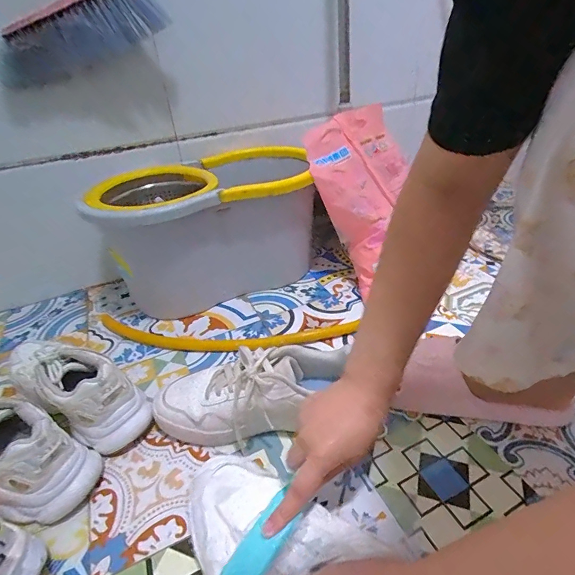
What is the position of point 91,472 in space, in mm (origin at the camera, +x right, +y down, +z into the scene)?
(-229, 216, 434)

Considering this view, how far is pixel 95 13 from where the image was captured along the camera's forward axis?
0.588 m

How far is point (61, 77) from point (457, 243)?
69.3 cm

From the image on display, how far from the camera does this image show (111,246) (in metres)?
0.581

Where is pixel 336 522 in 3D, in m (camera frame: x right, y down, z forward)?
(0.045, 0.214, 0.340)

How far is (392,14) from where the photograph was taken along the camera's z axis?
2.642 feet

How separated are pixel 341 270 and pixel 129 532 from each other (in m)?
0.567

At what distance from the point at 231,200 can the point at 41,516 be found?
0.471m

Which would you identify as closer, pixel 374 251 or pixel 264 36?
pixel 374 251

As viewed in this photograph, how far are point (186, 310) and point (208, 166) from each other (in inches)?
11.58

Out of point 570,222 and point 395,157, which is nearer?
point 570,222

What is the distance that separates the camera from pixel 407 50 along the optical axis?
0.881m

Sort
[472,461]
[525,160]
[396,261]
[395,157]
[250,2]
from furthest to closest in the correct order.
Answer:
[250,2], [395,157], [472,461], [396,261], [525,160]

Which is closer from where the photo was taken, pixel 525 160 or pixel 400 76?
pixel 525 160

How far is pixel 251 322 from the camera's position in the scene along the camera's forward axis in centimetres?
68.0

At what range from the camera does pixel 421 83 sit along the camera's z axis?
0.941m

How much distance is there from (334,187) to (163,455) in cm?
49.5

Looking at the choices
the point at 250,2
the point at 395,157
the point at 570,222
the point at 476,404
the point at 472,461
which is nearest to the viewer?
the point at 570,222

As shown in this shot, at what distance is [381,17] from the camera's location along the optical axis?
78.8 centimetres

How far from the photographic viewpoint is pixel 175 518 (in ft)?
1.343

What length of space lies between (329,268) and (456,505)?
49.7 centimetres

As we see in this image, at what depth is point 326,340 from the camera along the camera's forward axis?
0.616 meters

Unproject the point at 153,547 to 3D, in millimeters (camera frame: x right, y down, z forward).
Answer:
(-140, 272, 390)
